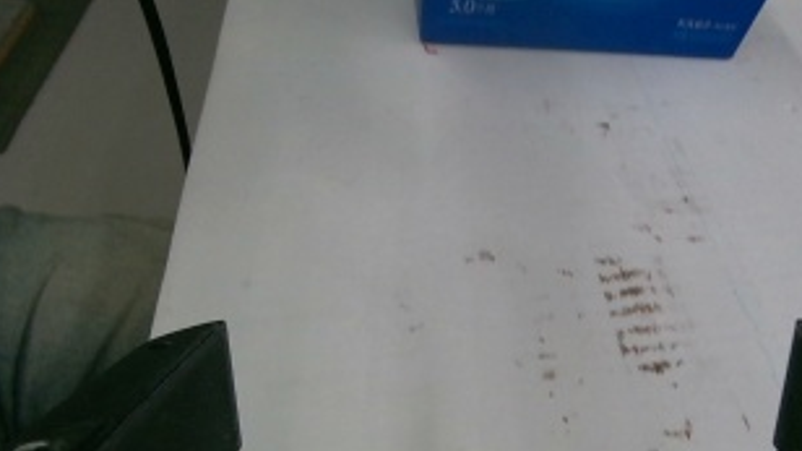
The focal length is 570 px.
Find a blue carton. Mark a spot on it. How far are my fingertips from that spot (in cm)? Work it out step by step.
Where the fingertips would meet: pixel (499, 339), depth ≈ 11.2 cm
Blue carton: pixel (634, 24), depth ≈ 40.6 cm
Forward = object depth − fingertip depth = 40.6 − 11.2 = 29.4 cm
Right of the fingertips ≈ 12.1 cm
Down from the fingertips ≈ -21.0 cm
Total distance = √(forward² + right² + down²) = √(29.4² + 12.1² + (-21.0)²) = 38.1 cm
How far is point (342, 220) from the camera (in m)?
0.308
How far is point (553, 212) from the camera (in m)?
0.327
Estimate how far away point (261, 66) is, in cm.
37.2
